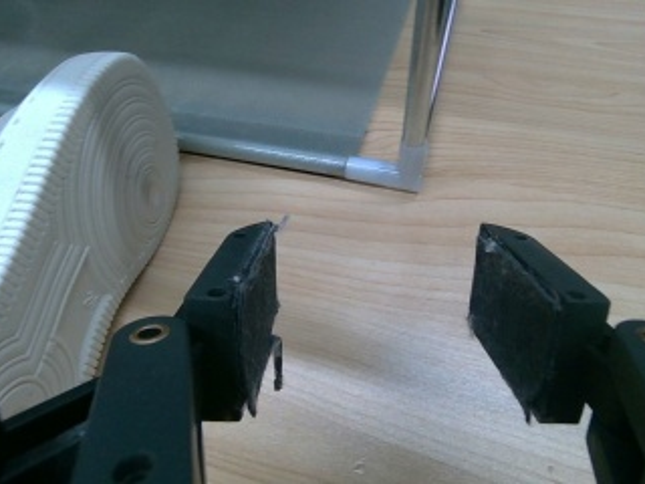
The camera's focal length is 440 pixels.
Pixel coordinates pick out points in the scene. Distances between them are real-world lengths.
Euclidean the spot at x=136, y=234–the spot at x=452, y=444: 13.4 centimetres
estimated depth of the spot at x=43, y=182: 12.2 centimetres
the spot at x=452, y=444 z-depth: 13.4 centimetres
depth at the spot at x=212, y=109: 24.9 centimetres
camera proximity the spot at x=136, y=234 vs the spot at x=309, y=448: the spot at x=309, y=448
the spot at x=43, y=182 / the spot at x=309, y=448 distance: 10.9 centimetres
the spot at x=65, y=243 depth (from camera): 13.2 centimetres
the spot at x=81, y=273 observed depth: 14.0 centimetres
